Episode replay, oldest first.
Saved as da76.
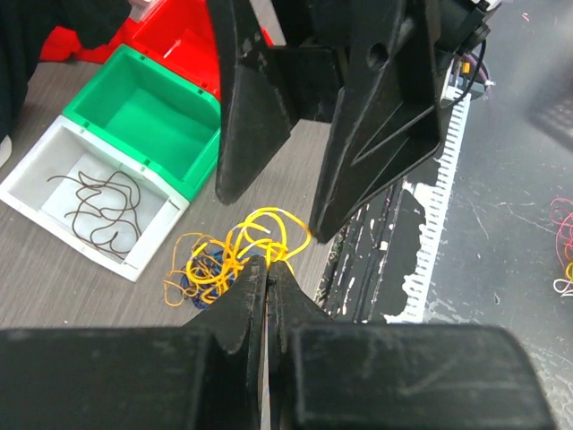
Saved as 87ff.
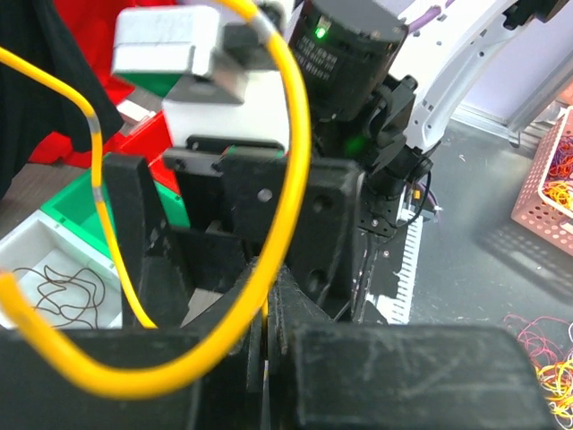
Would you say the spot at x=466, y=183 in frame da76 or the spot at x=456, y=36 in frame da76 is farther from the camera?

spot at x=466, y=183 in frame da76

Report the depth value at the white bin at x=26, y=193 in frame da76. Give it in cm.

45.3

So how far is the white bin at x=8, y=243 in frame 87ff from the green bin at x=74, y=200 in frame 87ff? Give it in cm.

9.6

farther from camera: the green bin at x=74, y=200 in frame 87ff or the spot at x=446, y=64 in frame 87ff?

green bin at x=74, y=200 in frame 87ff

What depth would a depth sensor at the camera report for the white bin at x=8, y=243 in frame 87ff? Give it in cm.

43.6

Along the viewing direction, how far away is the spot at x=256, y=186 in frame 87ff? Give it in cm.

16.6

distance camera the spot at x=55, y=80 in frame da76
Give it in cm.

54.5

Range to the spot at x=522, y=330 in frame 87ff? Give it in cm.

59.9

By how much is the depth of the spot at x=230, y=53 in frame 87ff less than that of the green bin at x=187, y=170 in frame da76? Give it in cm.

39.7

